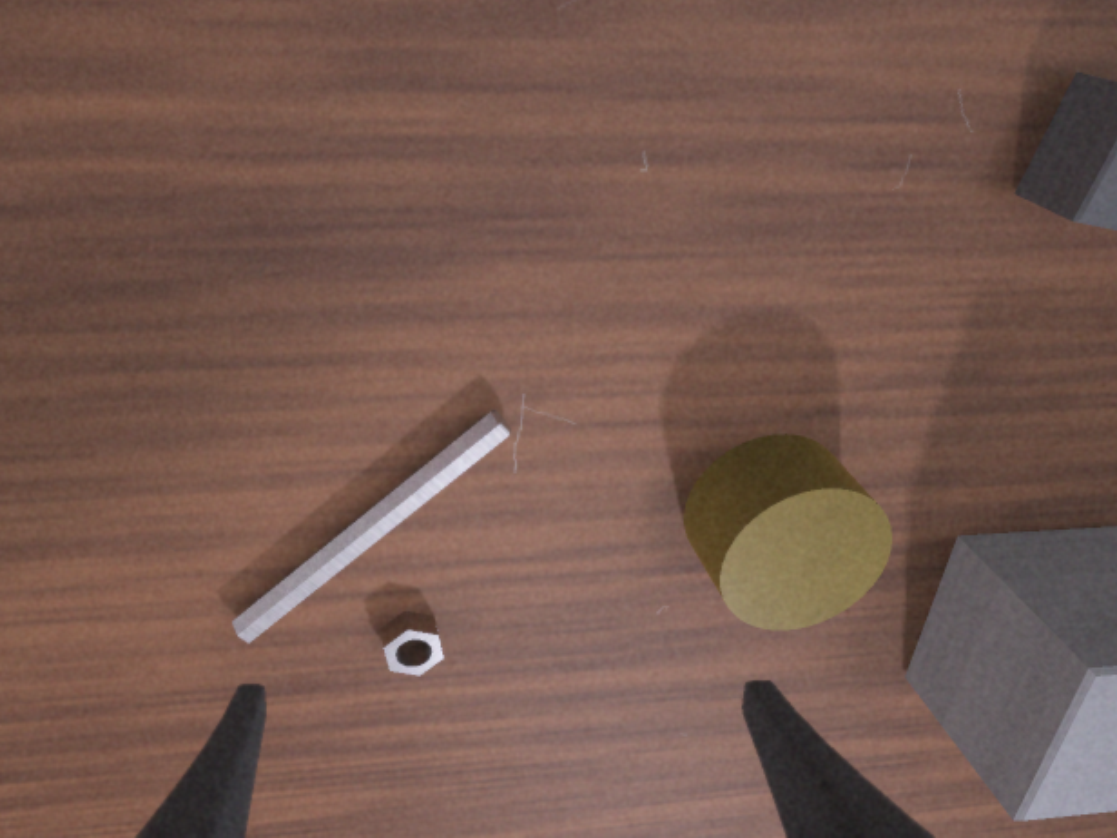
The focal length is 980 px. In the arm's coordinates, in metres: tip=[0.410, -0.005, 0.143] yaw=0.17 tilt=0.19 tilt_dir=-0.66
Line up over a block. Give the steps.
Block: at (1068, 670)
Going straight down, the gripper lands at: (423, 394)
Offset right in the picture ≈ 0.131 m
Offset up in the picture ≈ -0.054 m
Picture right, in the arm's axes = (cos(yaw), sin(yaw)) = (cos(0.17), sin(0.17)) = (0.986, 0.169)
Picture up, in the arm's axes = (-sin(yaw), cos(yaw)) = (-0.169, 0.986)
Move = offset right × picture right + offset up × picture up = 0.131 × (0.986, 0.169) + (-0.054) × (-0.169, 0.986) = (0.138, -0.031) m
Goal = tip + move = (0.410, -0.005) + (0.138, -0.031) = (0.548, -0.036) m
Length of the move = √(0.138² + (-0.031)²) = 0.141 m
Lined up already (within 0.02 m)? 0.141 ≥ 0.02, so no
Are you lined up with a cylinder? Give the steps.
Cylinder: at (786, 532)
Going straight down, the gripper lands at: (423, 394)
Offset right in the picture ≈ 0.074 m
Offset up in the picture ≈ -0.027 m
Picture right, in the arm's axes = (cos(yaw), sin(yaw)) = (cos(0.17), sin(0.17)) = (0.986, 0.169)
Picture up, in the arm's axes = (-sin(yaw), cos(yaw)) = (-0.169, 0.986)
Move = offset right × picture right + offset up × picture up = 0.074 × (0.986, 0.169) + (-0.027) × (-0.169, 0.986) = (0.078, -0.014) m
Goal = tip + move = (0.410, -0.005) + (0.078, -0.014) = (0.488, -0.019) m
Length of the move = √(0.078² + (-0.014)²) = 0.079 m
Lined up (within 0.02 m)? 0.079 ≥ 0.02, so no
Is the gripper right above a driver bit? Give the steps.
Driver bit: at (372, 525)
Going straight down, the gripper lands at: (423, 394)
Offset right in the picture ≈ -0.012 m
Offset up in the picture ≈ -0.027 m
Picture right, in the arm's axes = (cos(yaw), sin(yaw)) = (cos(0.17), sin(0.17)) = (0.986, 0.169)
Picture up, in the arm's axes = (-sin(yaw), cos(yaw)) = (-0.169, 0.986)
Move = offset right × picture right + offset up × picture up = -0.012 × (0.986, 0.169) + (-0.027) × (-0.169, 0.986) = (-0.007, -0.029) m
Goal = tip + move = (0.410, -0.005) + (-0.007, -0.029) = (0.403, -0.034) m
Length of the move = √((-0.007)² + (-0.029)²) = 0.030 m
Lined up (within 0.02 m)? 0.030 ≥ 0.02, so no
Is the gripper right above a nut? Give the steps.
Nut: at (417, 653)
Going straight down, the gripper lands at: (423, 394)
Offset right in the picture ≈ -0.002 m
Offset up in the picture ≈ -0.069 m
Picture right, in the arm's axes = (cos(yaw), sin(yaw)) = (cos(0.17), sin(0.17)) = (0.986, 0.169)
Picture up, in the arm's axes = (-sin(yaw), cos(yaw)) = (-0.169, 0.986)
Move = offset right × picture right + offset up × picture up = -0.002 × (0.986, 0.169) + (-0.069) × (-0.169, 0.986) = (0.010, -0.068) m
Goal = tip + move = (0.410, -0.005) + (0.010, -0.068) = (0.420, -0.073) m
Length of the move = √(0.010² + (-0.068)²) = 0.069 m
Lined up (within 0.02 m)? 0.069 ≥ 0.02, so no
